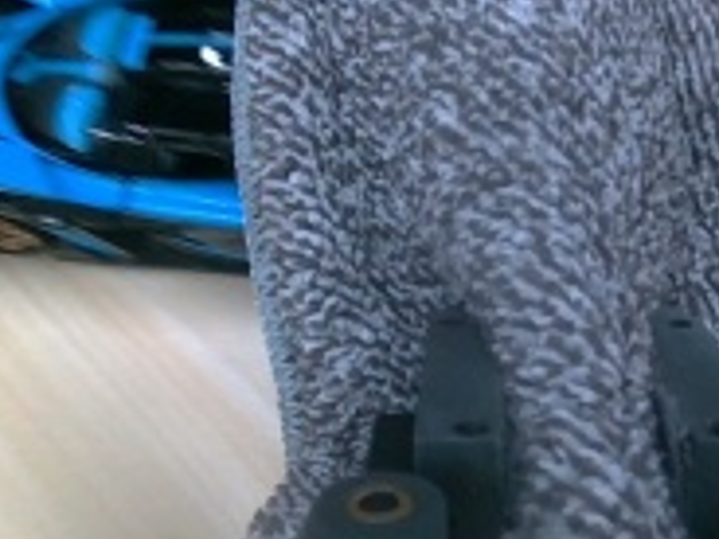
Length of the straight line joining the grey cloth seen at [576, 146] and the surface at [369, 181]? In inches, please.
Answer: Around 1.1 inches.
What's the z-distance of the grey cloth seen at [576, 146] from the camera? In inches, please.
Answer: Somewhere near 4.2 inches.
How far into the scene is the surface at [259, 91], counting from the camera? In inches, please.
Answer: 4.9 inches from the camera.
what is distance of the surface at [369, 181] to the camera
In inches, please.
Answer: I'd say 4.5 inches.
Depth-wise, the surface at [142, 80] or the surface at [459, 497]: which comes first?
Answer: The surface at [459, 497] is nearer the lens.
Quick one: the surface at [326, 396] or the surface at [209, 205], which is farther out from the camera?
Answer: The surface at [209, 205] is the more distant one.
